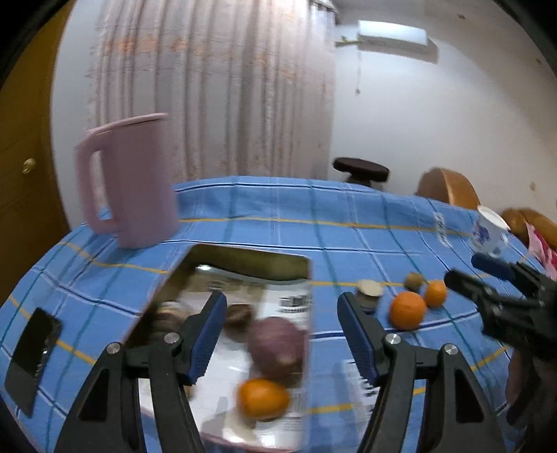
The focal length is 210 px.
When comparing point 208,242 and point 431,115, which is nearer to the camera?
point 208,242

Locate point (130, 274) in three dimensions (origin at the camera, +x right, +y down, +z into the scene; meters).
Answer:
(-0.214, 0.048, 0.248)

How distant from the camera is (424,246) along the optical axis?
1.176 feet

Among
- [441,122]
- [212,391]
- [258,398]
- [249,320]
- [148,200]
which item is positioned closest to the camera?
[258,398]

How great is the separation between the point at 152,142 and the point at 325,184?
33.8 cm

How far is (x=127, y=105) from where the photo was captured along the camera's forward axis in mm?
574

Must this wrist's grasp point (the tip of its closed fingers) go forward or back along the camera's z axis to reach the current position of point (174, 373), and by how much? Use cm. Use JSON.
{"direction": "back", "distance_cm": 7.5}

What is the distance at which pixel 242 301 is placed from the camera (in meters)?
0.236

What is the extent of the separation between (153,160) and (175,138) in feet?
2.447

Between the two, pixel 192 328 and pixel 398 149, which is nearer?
pixel 192 328

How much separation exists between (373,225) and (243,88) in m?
1.237

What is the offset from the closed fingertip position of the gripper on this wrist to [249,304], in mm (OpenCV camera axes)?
(-35, 37, 102)

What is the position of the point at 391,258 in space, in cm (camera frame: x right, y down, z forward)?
(18.3, 3.1, 32.1)

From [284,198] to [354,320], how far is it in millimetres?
346

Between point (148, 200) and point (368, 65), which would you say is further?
point (368, 65)

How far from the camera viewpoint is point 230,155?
1.251 metres

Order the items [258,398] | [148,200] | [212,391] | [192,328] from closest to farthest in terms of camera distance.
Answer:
[192,328], [258,398], [212,391], [148,200]

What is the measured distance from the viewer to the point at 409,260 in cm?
31.9

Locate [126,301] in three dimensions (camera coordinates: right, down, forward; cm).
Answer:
(-19.0, 7.5, 20.6)

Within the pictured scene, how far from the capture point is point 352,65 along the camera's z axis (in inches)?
71.26

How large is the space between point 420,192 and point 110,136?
229.2 cm

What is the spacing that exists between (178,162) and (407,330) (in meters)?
1.075

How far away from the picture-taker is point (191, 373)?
6.1cm

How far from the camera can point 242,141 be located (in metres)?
1.298

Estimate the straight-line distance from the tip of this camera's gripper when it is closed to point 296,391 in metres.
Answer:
0.093

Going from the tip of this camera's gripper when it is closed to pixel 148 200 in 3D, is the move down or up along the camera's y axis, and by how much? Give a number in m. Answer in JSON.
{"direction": "up", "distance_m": 0.097}

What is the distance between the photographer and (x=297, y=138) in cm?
187.2
